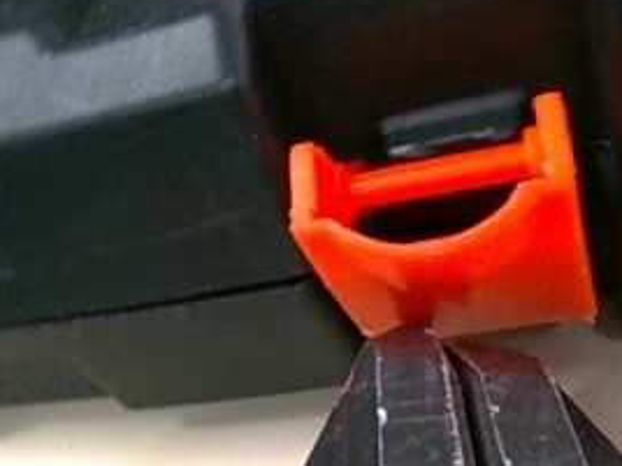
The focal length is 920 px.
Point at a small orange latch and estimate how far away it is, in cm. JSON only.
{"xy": [458, 244], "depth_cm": 9.0}
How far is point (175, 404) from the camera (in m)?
0.139
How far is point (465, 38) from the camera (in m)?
0.089
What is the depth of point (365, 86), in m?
0.094
